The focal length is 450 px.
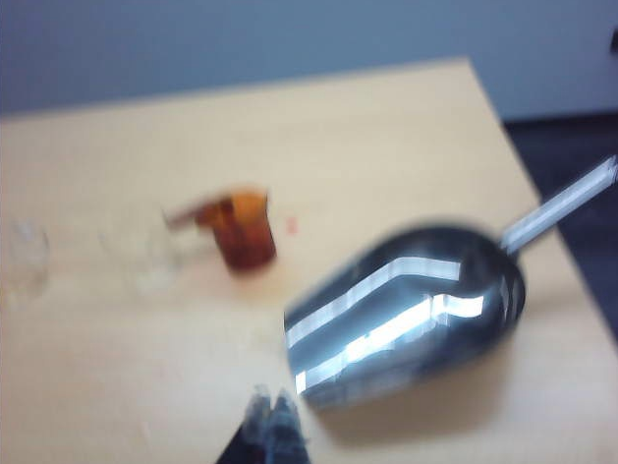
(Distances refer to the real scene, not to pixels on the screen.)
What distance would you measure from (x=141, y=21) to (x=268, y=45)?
0.467 meters

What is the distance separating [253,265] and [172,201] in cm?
18.4

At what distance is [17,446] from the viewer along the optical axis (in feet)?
1.016

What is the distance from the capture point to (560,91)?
5.805ft

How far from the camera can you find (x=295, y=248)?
1.406ft

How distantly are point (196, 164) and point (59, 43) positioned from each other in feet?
5.064

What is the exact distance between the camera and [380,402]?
29.3cm

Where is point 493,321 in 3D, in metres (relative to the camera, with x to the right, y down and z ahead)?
(0.120, 0.059, 0.291)

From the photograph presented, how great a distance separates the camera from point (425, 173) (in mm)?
488

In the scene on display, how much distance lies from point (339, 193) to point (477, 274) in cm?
20.0

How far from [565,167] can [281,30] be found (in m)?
1.164

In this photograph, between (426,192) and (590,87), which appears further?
(590,87)

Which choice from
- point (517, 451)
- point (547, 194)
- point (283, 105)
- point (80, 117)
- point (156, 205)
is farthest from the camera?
point (547, 194)

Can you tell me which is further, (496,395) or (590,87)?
(590,87)

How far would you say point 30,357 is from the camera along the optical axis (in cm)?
37.4

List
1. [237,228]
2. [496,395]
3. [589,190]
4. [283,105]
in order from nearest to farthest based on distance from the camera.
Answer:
[496,395] → [589,190] → [237,228] → [283,105]

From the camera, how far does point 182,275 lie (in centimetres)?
42.3

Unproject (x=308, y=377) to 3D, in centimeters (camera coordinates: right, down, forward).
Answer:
(-0.1, 9.9, 30.5)

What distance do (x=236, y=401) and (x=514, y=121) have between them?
6.179 feet

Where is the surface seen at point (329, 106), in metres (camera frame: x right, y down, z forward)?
(0.031, -0.187, 0.667)

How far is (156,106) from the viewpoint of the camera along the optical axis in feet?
2.579

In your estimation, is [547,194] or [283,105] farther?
[547,194]

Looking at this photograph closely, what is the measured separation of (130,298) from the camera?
1.349ft
